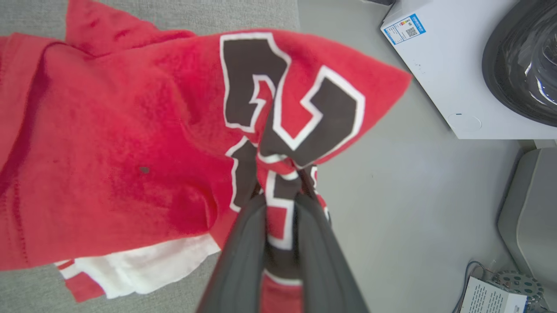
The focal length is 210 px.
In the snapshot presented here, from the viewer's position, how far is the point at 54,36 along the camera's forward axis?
12.6 centimetres

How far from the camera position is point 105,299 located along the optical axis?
0.148 meters

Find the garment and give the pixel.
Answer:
[131,152]

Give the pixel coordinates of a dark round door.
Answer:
(525, 64)

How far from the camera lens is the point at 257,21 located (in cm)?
18.7

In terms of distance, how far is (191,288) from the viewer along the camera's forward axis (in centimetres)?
17.6

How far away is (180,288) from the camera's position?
172 millimetres

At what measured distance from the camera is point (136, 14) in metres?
0.146
